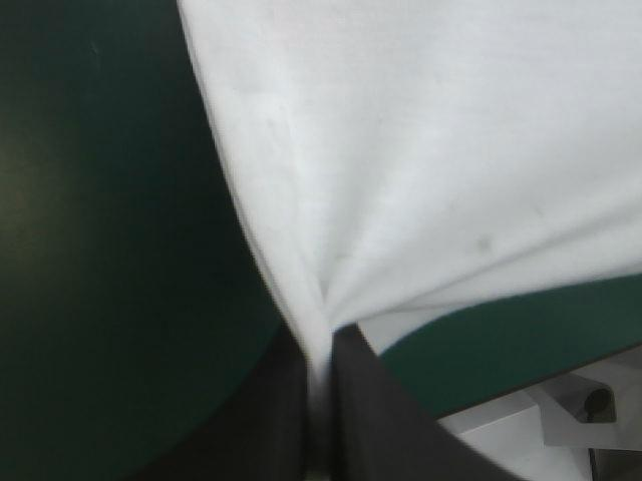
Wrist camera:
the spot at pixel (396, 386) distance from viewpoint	8.4cm
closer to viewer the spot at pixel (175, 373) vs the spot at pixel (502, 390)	the spot at pixel (175, 373)
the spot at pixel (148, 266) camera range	16.9cm
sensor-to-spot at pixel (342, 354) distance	9.4cm
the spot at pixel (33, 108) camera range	14.9cm
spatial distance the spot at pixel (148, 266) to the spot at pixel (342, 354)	9.8cm
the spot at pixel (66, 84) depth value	14.9cm
